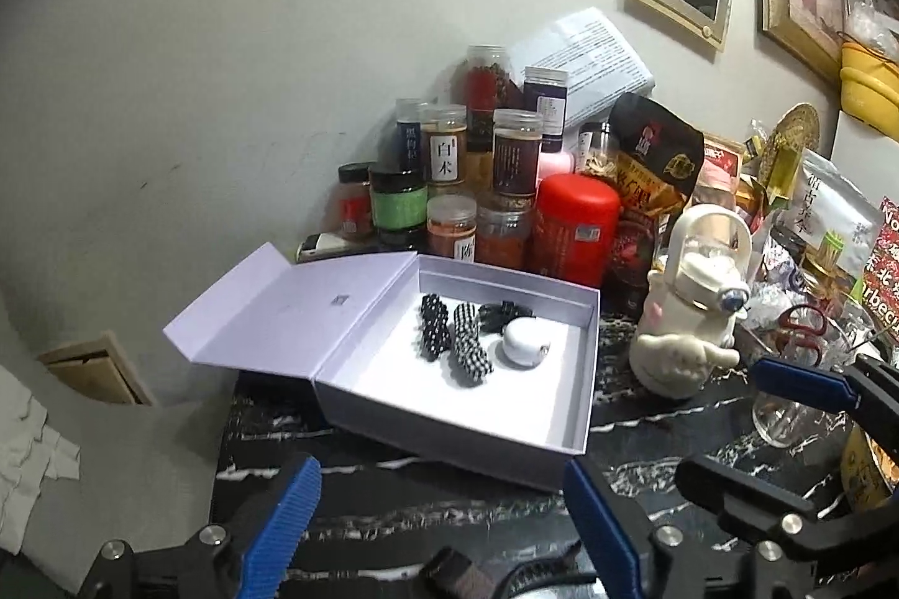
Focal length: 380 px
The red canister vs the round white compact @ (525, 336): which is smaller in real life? the round white compact
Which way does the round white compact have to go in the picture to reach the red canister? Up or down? up
